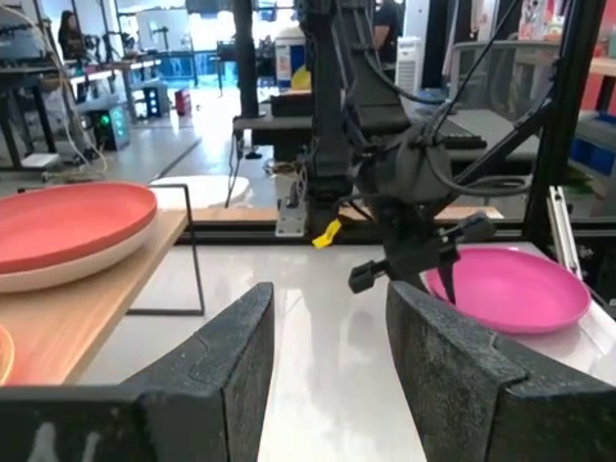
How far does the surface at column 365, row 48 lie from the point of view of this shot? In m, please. 0.50 meters
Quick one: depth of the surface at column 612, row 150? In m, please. 2.21 meters
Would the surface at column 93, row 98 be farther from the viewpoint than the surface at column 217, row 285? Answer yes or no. Yes
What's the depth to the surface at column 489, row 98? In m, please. 2.69 meters
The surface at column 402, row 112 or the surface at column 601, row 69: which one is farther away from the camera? The surface at column 601, row 69
